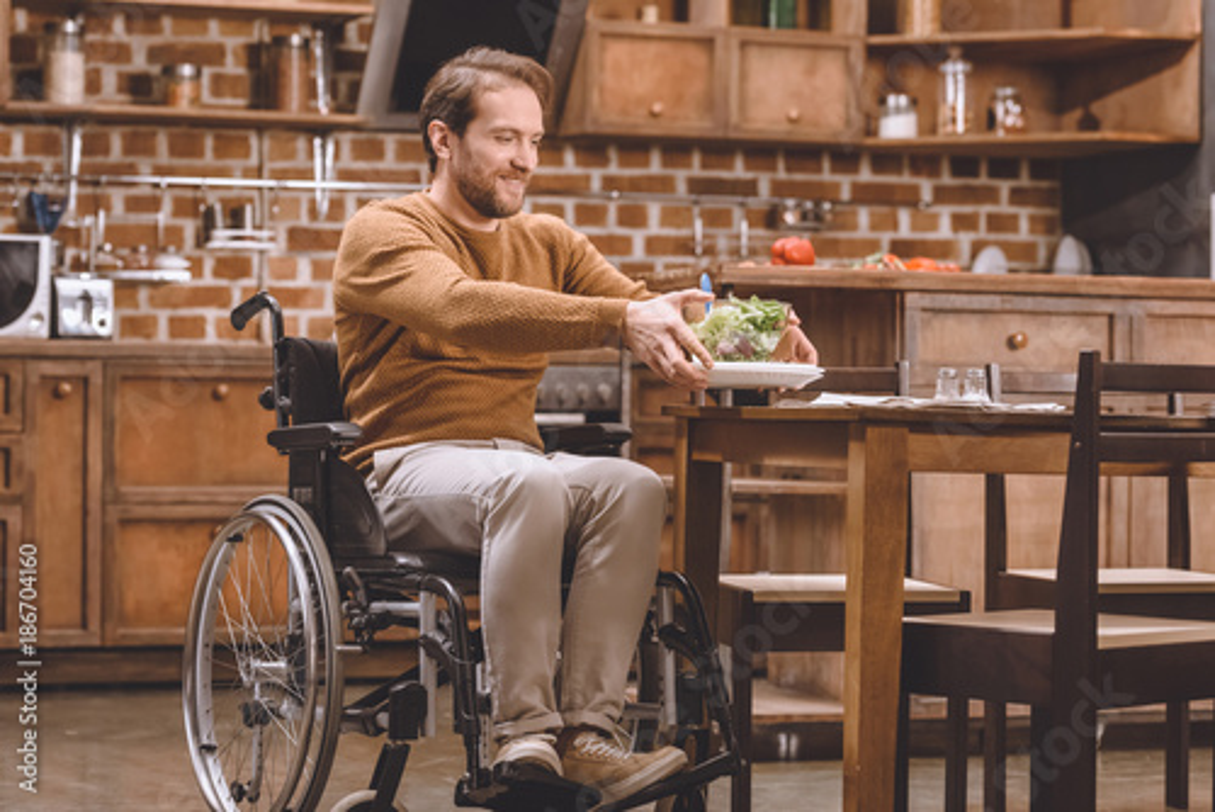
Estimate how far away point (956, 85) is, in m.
9.456
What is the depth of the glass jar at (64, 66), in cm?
883.9
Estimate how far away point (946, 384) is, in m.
4.763
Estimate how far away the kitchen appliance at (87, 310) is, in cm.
860.3
